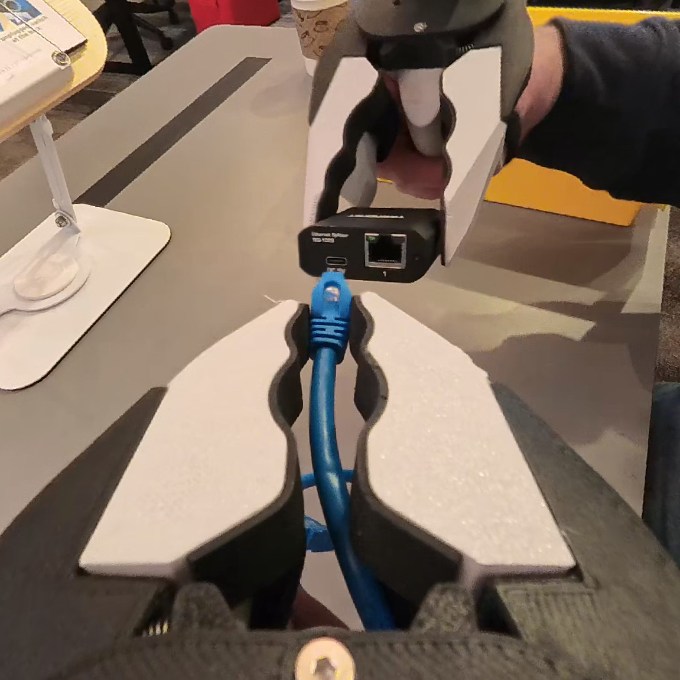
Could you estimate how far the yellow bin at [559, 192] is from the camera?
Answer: The camera is 0.442 m from the yellow bin at [559, 192].
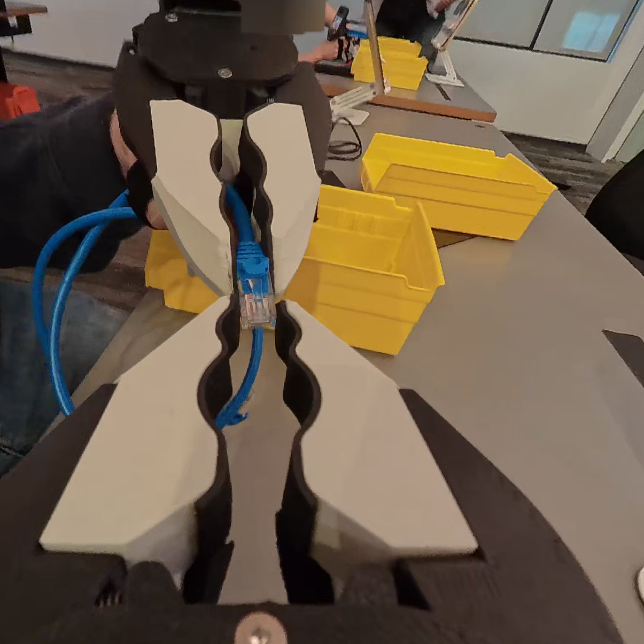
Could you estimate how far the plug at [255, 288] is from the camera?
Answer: The camera is 0.152 m from the plug at [255, 288].
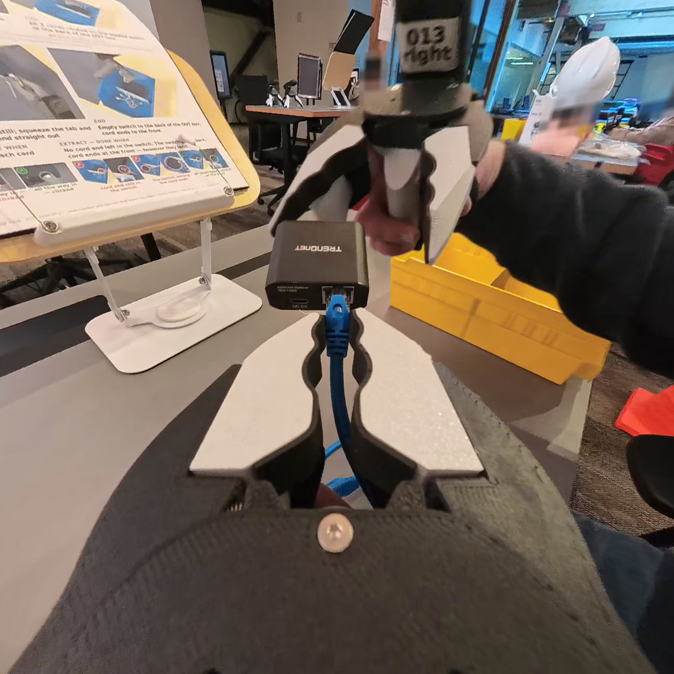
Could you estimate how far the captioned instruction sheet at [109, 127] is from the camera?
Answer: The camera is 0.326 m from the captioned instruction sheet at [109, 127].
